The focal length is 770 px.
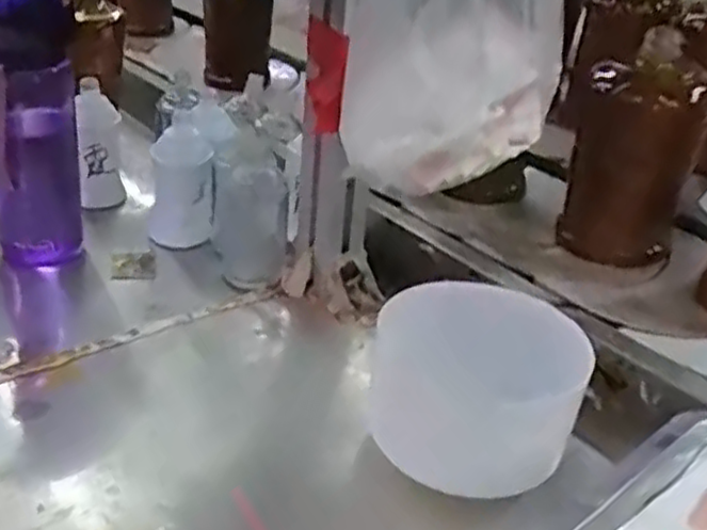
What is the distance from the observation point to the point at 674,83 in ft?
2.031

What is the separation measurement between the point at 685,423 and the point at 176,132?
435mm

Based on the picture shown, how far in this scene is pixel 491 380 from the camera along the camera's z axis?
0.458m

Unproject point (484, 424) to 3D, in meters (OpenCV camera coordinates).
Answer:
(0.073, 0.091, 0.448)

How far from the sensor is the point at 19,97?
56.3 centimetres

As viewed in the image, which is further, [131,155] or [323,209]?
[131,155]

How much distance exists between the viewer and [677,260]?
2.250 feet

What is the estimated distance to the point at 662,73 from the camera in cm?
61.9

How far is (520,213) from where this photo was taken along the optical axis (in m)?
0.731

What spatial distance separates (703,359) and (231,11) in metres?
0.645

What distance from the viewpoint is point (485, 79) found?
45.5cm

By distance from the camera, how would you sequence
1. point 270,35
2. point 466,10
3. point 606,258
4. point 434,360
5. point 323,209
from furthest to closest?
point 270,35, point 606,258, point 323,209, point 434,360, point 466,10

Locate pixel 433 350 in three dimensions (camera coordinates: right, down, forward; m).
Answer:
(0.047, 0.052, 0.473)

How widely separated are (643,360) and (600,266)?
0.143 metres

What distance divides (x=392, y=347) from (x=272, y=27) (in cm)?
62.7

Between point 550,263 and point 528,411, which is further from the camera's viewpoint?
point 550,263

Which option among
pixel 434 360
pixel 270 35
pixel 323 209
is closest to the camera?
pixel 434 360

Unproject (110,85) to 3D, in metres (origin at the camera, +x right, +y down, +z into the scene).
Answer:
(-0.259, -0.192, 0.795)

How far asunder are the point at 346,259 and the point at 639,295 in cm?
22.9

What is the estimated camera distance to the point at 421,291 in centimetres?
49.2

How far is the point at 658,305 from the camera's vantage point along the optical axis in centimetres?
62.9

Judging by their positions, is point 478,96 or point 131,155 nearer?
point 478,96

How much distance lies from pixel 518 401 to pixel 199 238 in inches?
13.59
